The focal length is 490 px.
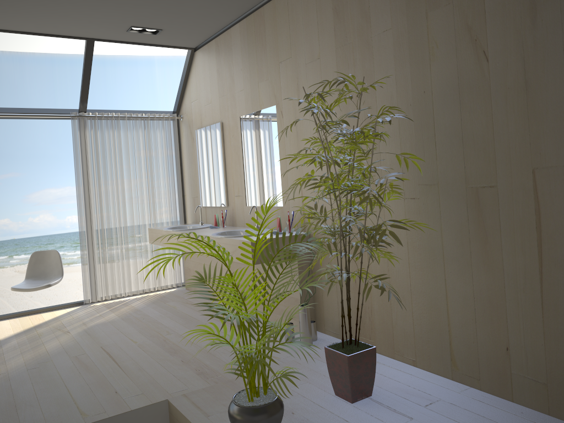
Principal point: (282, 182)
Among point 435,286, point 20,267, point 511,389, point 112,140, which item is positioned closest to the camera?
point 511,389

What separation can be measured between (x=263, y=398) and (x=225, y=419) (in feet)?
1.28

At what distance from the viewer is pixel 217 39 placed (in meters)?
4.99

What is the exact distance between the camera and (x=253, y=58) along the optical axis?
4.41 meters

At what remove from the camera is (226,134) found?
496cm

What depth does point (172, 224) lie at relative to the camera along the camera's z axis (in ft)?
19.0

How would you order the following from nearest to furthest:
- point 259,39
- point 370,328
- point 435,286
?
1. point 435,286
2. point 370,328
3. point 259,39

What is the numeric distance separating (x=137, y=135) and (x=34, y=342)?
8.11 ft

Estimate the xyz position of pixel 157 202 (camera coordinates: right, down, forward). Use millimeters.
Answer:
(-1465, 238, 5753)

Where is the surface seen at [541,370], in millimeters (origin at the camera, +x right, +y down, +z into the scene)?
(1235, 896, 2323)

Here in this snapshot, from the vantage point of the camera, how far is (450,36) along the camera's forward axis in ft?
8.64

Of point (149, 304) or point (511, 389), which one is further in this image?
point (149, 304)

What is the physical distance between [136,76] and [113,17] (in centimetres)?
1166

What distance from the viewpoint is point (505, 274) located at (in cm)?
245

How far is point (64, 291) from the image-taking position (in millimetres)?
14529

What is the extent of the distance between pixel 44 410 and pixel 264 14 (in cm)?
332

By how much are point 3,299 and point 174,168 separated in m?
10.9

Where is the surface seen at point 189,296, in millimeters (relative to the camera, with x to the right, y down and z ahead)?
(-1020, 1264, 5390)

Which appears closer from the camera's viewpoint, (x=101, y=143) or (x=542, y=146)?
(x=542, y=146)

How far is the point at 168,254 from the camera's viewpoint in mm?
2280

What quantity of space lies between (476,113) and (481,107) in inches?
1.7

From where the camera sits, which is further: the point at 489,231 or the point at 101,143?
the point at 101,143

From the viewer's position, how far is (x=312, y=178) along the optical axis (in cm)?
258
